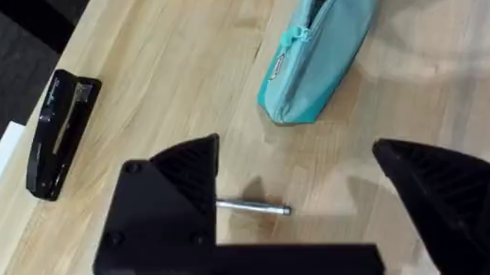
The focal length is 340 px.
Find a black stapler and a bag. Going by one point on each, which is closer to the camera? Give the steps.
Black stapler: pixel (74, 90), depth ≈ 47.7 cm
Bag: pixel (323, 37), depth ≈ 34.9 cm
Depths: 34.9 < 47.7
Closer: bag
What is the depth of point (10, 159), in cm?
52.4
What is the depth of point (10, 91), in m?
1.826
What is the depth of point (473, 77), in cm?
37.7
